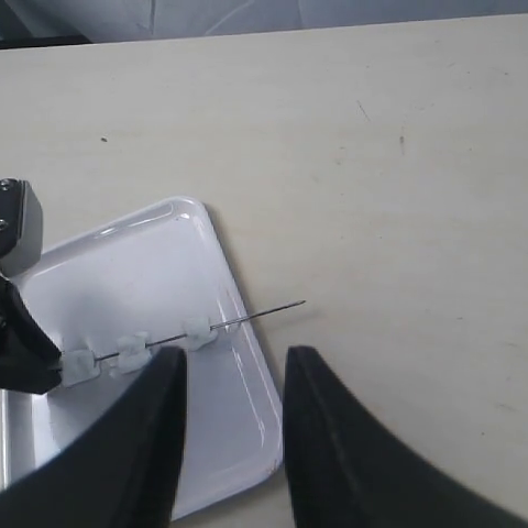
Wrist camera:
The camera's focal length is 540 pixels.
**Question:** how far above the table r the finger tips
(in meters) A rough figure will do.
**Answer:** approximately 0.25 metres

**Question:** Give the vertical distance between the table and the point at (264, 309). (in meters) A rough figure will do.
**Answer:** approximately 0.00 metres

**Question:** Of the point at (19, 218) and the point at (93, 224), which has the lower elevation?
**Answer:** the point at (93, 224)

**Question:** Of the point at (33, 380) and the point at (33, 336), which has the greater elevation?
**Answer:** the point at (33, 336)

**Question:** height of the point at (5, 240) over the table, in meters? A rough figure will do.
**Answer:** approximately 0.16 metres

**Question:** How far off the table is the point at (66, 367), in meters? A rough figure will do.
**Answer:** approximately 0.02 metres

